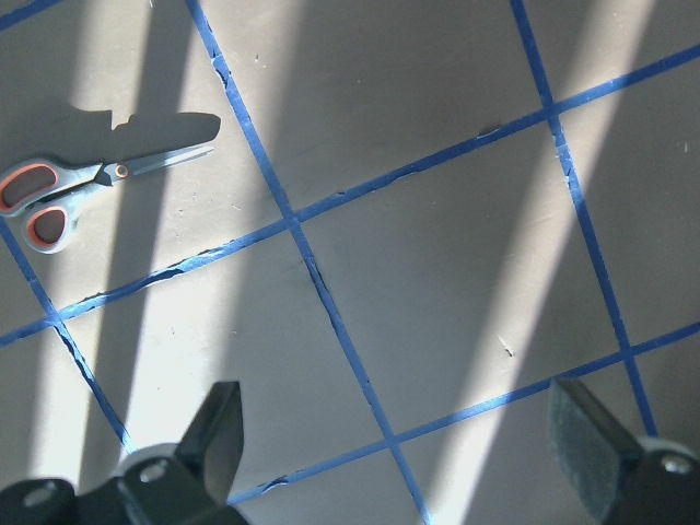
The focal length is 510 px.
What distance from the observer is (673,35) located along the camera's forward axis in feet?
1.350

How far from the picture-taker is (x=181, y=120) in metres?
0.427

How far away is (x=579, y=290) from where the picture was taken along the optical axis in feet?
1.515

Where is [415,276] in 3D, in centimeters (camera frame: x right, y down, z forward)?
(5.0, 1.3, 45.8)

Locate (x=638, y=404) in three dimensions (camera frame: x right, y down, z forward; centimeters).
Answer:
(26.8, 13.7, 48.9)

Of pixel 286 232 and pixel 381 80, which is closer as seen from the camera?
pixel 381 80

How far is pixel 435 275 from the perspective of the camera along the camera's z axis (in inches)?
18.02

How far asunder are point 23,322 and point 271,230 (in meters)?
0.246

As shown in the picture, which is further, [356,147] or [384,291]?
[384,291]

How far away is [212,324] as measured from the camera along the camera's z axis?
0.468 m

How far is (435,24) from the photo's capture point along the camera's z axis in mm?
409

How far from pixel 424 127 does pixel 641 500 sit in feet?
1.221

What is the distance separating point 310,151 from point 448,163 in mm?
118

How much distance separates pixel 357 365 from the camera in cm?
47.8

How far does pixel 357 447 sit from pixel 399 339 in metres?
0.120

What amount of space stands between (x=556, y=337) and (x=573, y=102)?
208 millimetres

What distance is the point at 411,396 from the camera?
1.595 ft

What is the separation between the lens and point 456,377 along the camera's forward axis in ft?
1.580

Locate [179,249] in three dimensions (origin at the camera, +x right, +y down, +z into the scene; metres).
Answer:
(-0.158, -0.010, 0.451)

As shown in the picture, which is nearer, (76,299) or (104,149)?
(104,149)

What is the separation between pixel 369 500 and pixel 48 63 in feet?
1.611
